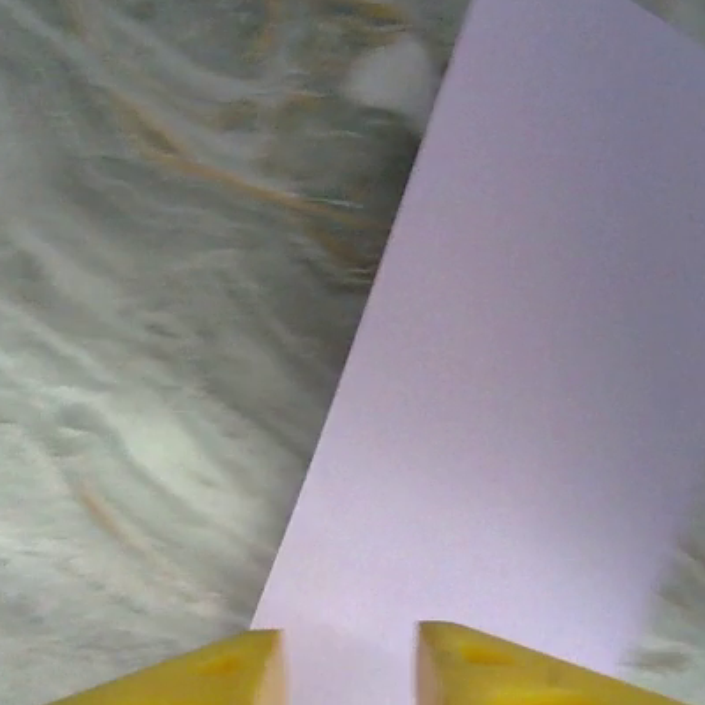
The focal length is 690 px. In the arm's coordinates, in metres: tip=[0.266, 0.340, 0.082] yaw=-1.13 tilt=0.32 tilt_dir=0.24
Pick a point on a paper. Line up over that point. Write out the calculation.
Paper: at (554, 416)
Going straight down, the gripper lands at: (330, 520)
Offset right in the picture ≈ 0.051 m
Offset up in the picture ≈ 0.022 m
Picture right, in the arm's axes = (cos(yaw), sin(yaw)) = (cos(-1.13), sin(-1.13)) = (0.427, -0.904)
Picture up, in the arm's axes = (-sin(yaw), cos(yaw)) = (0.904, 0.427)
Move = offset right × picture right + offset up × picture up = 0.051 × (0.427, -0.904) + 0.022 × (0.904, 0.427) = (0.042, -0.037) m
New position = tip + move = (0.266, 0.340) + (0.042, -0.037) = (0.308, 0.303) m
Distance to move = √(0.042² + (-0.037)²) = 0.056 m
Lined up before the move (within 0.02 m)? 0.056 ≥ 0.02, so no
